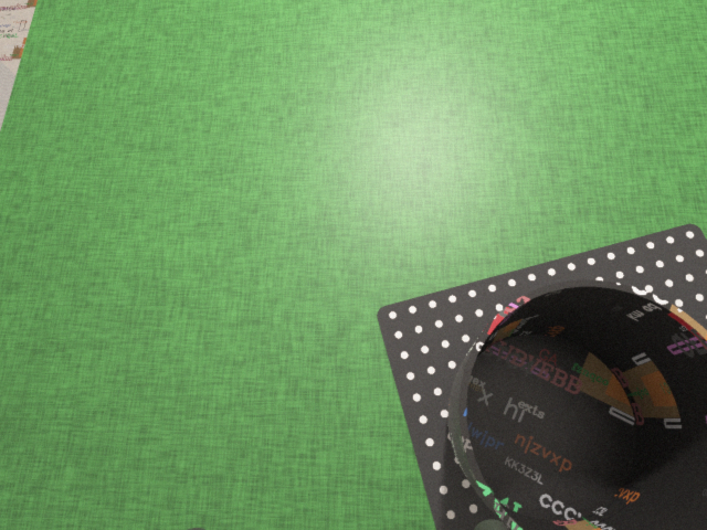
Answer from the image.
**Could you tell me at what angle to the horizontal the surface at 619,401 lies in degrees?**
0°

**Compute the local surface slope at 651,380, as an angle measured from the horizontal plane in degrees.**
86°

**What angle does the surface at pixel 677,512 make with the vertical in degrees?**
2°

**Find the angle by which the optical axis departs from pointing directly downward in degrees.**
19°

